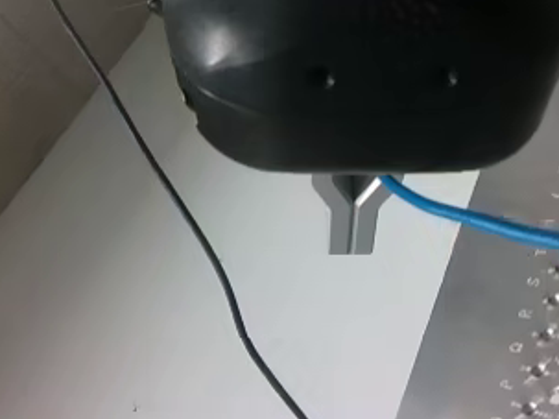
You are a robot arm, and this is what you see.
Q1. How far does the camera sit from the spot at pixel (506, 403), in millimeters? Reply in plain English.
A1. From where the picture was taken, the spot at pixel (506, 403) is about 267 millimeters away.

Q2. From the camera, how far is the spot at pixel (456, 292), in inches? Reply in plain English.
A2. The spot at pixel (456, 292) lies at roughly 12.5 inches from the camera.

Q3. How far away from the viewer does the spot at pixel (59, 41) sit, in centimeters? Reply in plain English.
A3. From where the picture was taken, the spot at pixel (59, 41) is about 236.4 centimeters away.

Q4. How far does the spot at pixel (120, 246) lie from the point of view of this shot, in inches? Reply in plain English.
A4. Along the camera's viewing axis, the spot at pixel (120, 246) is 67.9 inches out.

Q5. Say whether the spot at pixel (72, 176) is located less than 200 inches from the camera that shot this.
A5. yes

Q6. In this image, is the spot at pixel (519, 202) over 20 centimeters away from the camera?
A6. yes

